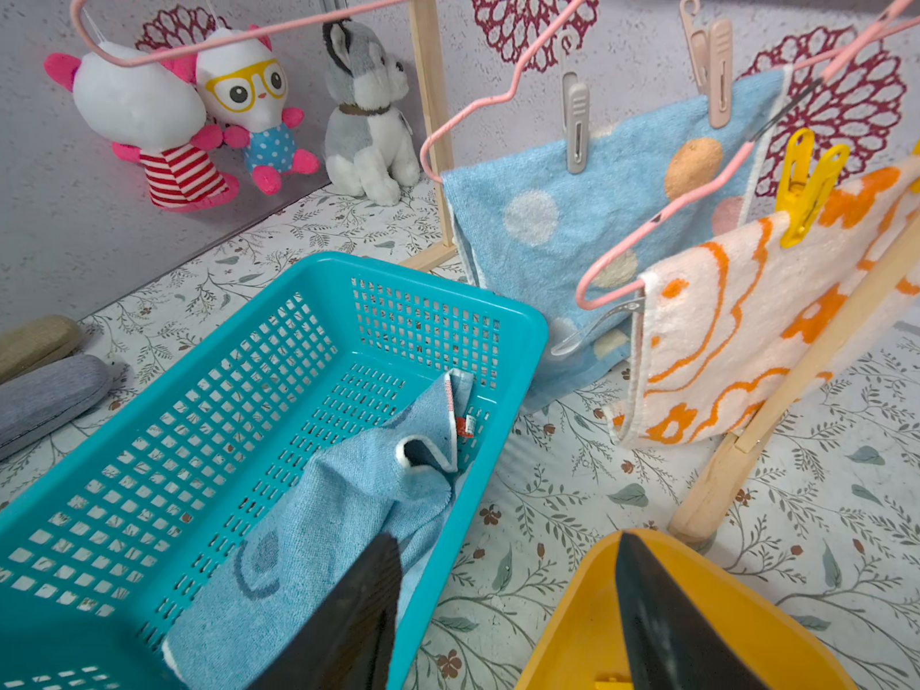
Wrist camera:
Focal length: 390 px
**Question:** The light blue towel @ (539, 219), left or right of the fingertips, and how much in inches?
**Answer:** 0.9 inches right.

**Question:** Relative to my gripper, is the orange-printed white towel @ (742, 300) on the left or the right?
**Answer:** Right.

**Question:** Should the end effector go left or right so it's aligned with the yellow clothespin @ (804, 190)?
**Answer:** Right.

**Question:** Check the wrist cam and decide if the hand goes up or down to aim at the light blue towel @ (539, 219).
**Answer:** Up.

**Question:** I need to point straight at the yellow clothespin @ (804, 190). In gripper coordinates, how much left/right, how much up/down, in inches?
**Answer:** 5.8 inches right; 2.5 inches up.

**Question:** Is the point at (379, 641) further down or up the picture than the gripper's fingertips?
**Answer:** Down.

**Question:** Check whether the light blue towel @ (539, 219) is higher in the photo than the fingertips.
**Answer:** Yes.

